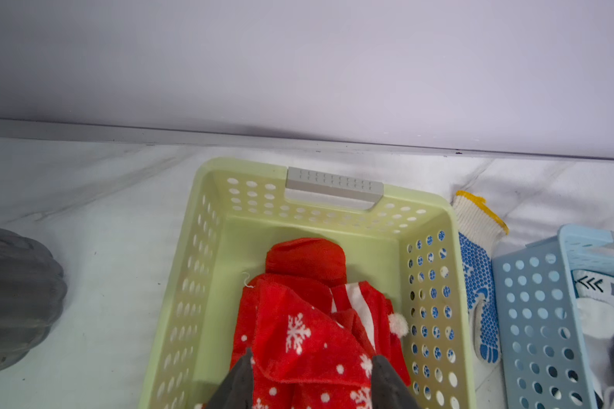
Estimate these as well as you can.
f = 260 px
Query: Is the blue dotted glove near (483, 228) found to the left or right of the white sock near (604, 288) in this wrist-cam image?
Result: left
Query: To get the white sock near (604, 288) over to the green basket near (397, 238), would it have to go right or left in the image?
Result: left
